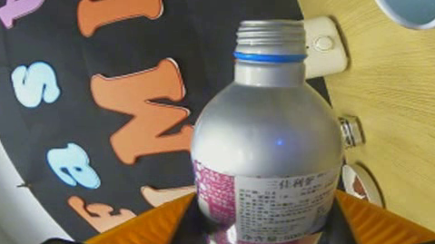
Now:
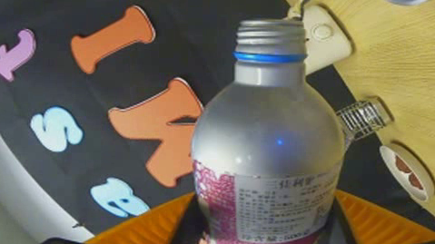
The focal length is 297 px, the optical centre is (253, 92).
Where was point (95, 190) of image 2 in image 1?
[52, 153]
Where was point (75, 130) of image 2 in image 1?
[54, 89]
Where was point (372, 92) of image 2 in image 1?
[352, 112]
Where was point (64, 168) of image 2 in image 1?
[29, 125]
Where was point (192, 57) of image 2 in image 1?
[190, 41]
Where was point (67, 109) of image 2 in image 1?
[53, 66]
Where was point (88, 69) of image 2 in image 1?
[87, 32]
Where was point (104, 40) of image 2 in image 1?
[112, 8]
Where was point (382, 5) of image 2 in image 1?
[391, 28]
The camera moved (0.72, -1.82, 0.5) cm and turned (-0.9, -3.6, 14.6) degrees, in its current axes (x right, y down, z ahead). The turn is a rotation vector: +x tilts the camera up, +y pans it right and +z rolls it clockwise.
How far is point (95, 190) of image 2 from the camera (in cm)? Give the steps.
Match in image 1: (52, 153)
Lens distortion: too large to triangulate
Depth by eye: about 90.4 cm
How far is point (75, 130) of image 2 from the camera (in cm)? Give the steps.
Match in image 1: (54, 89)
Lens distortion: too large to triangulate
Depth by eye: about 83.2 cm
